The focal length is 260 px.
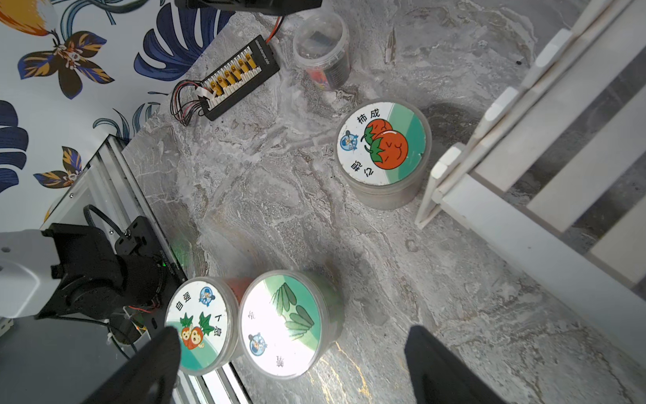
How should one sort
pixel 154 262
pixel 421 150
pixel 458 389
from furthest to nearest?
1. pixel 154 262
2. pixel 421 150
3. pixel 458 389

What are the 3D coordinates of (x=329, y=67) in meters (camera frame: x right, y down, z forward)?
(0.007, -0.157, 0.324)

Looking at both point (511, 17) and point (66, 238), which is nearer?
point (66, 238)

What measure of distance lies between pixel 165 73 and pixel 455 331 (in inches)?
23.58

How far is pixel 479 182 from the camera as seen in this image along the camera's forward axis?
162 mm

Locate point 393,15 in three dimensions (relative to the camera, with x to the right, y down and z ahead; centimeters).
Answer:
(9.5, -24.0, 36.5)

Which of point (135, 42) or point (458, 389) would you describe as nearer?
point (458, 389)

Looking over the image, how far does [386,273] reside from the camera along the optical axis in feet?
0.974

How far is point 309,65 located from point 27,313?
0.374 meters

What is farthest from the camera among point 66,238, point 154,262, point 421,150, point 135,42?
point 135,42

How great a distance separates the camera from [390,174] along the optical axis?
23.3 centimetres

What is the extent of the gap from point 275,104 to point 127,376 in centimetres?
36.5

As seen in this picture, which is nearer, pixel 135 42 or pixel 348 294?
pixel 348 294

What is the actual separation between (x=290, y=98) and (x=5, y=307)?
14.46 inches

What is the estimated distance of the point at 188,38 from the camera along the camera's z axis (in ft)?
1.551

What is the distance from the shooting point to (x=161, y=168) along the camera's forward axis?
1.361ft

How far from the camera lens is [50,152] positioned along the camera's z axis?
0.415m

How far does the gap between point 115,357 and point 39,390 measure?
160mm

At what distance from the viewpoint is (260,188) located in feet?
1.174

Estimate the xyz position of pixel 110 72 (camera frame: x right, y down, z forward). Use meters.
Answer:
(-0.372, -0.211, 0.415)

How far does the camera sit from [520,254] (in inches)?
5.84

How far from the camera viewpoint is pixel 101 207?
43.2cm

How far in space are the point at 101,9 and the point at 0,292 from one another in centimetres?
39.1
